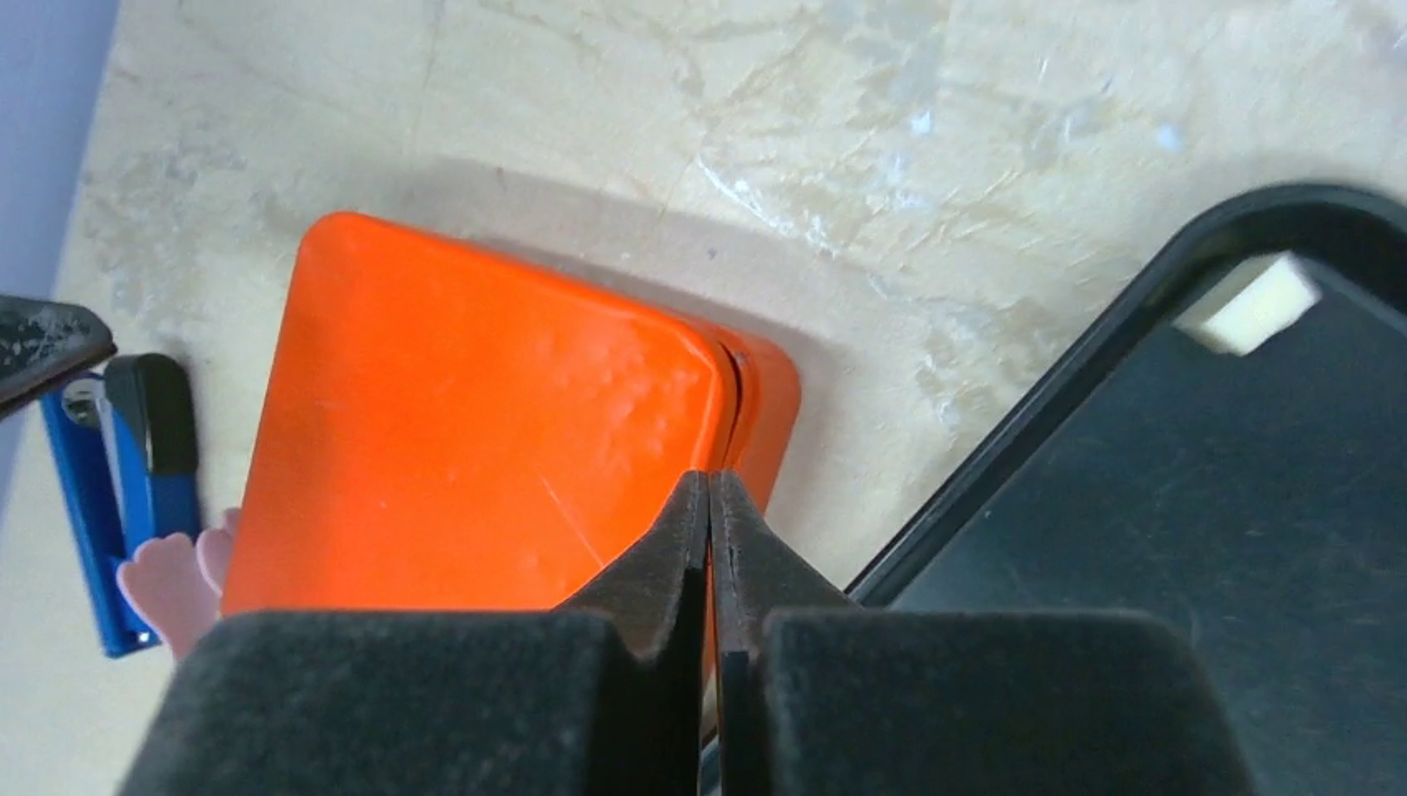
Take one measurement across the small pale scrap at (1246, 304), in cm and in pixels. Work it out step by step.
Actual span ~ 2.0 cm
Edges: (1224, 278), (1274, 335)
Span in the image = sqrt((1274 - 1224)**2 + (335 - 278)**2) = 76 px
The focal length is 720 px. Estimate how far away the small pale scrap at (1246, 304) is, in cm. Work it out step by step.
Depth = focal length * actual span / span in the image = 720 * 2.0 / 76 = 18.9 cm
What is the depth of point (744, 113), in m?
0.272
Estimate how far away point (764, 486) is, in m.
0.256
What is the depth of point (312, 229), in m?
0.264
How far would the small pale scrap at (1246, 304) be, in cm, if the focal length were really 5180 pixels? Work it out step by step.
Depth = focal length * actual span / span in the image = 5180 * 2.0 / 76 = 136.3 cm
